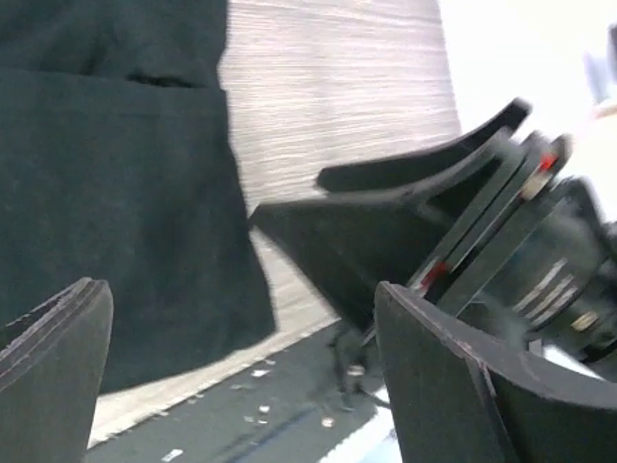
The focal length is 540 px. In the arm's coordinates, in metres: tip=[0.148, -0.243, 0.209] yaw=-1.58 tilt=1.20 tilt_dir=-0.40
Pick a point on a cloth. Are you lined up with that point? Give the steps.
Cloth: at (62, 21)
Going straight down, the gripper lands at: (5, 306)
Error right in the picture ≈ 0.027 m
Error up in the picture ≈ 0.170 m
Picture right, in the arm's axes = (cos(yaw), sin(yaw)) = (cos(-1.58), sin(-1.58)) = (-0.009, -1.000)
Picture up, in the arm's axes = (-sin(yaw), cos(yaw)) = (1.000, -0.009)
Move = error right × picture right + error up × picture up = 0.027 × (-0.009, -1.000) + 0.170 × (1.000, -0.009) = (0.170, -0.029) m
Goal = tip + move = (0.148, -0.243) + (0.170, -0.029) = (0.318, -0.272) m
Distance to move = √(0.170² + (-0.029)²) = 0.172 m
Lined up (within 0.02 m)? 0.172 ≥ 0.02, so no
